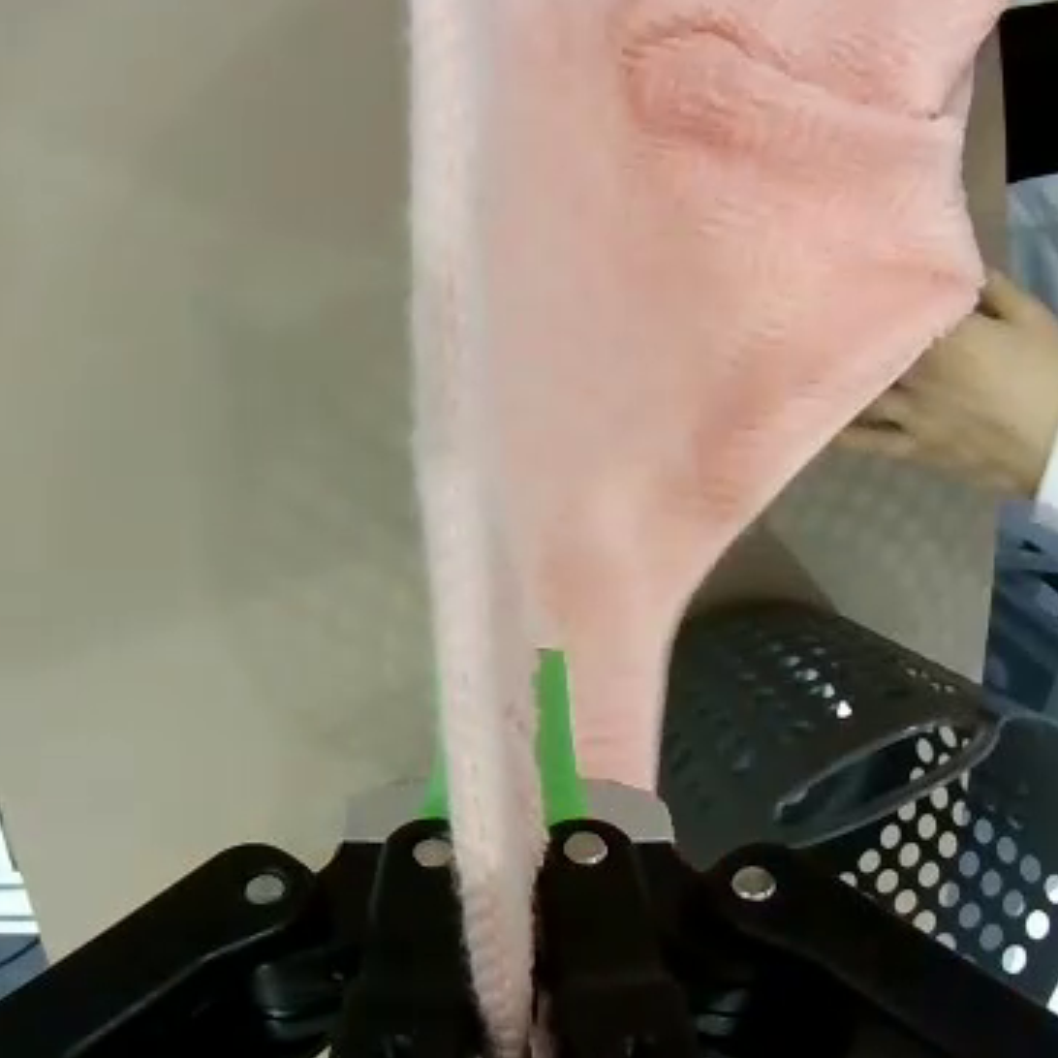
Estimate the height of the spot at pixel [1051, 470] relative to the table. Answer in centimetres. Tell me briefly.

Its height is 11.2 cm.

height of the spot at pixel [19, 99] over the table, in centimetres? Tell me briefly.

Its height is 0.0 cm.

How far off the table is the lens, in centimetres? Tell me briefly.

It's 50.9 cm up.

